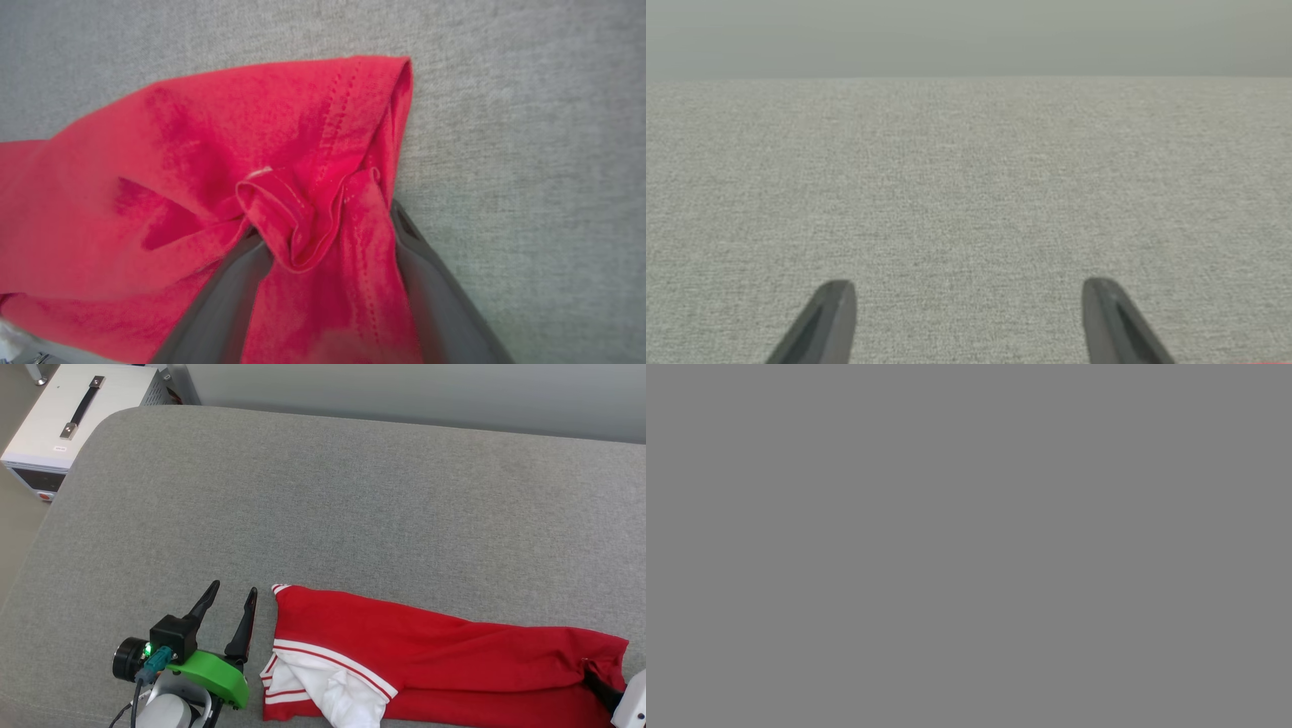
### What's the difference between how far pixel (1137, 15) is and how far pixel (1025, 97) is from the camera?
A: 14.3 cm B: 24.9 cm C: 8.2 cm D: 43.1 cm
B

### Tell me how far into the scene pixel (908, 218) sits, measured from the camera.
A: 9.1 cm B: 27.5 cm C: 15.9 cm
B

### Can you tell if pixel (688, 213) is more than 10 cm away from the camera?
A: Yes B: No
A

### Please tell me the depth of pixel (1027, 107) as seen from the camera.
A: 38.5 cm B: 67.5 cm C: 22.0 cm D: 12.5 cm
A

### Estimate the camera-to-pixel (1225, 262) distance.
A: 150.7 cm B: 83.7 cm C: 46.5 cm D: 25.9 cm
D

